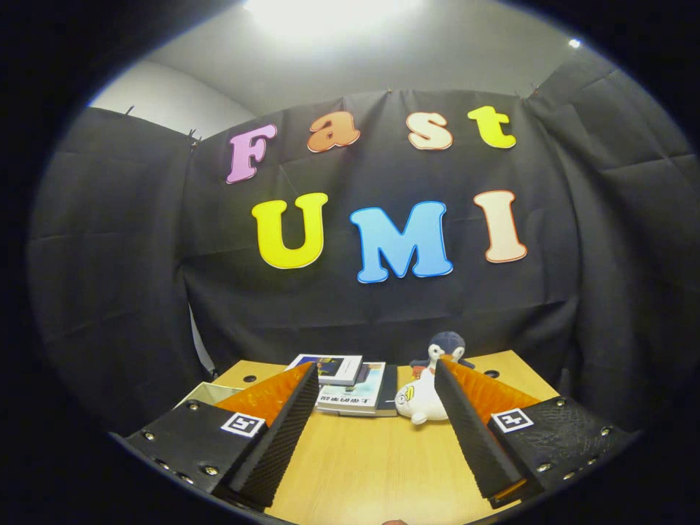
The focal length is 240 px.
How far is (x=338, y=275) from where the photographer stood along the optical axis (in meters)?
0.913

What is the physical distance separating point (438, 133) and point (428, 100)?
0.787 feet

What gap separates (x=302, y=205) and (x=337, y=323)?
554mm

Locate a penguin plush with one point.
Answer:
(429, 379)

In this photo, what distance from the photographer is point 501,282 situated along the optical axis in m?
0.748

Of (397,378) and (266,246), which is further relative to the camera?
(266,246)

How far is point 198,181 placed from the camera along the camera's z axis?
102.9cm

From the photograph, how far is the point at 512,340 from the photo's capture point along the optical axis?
2.376ft

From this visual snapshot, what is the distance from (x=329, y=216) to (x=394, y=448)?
2.918ft

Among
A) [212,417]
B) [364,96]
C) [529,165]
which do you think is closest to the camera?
[212,417]

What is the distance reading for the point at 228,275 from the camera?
99.9 centimetres

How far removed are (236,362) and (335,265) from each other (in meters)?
0.760

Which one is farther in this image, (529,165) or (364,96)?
(364,96)

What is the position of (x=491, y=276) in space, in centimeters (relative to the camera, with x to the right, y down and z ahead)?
(51.2, 5.6, 76.0)

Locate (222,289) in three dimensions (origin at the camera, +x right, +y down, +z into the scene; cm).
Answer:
(-60.0, 13.9, 100.6)

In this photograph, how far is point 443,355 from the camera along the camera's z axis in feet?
1.792

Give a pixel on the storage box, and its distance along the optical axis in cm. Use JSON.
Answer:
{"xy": [206, 394], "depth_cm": 44.1}

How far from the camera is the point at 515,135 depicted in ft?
2.284

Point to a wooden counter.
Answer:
(370, 459)

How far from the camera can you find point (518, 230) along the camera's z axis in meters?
0.726
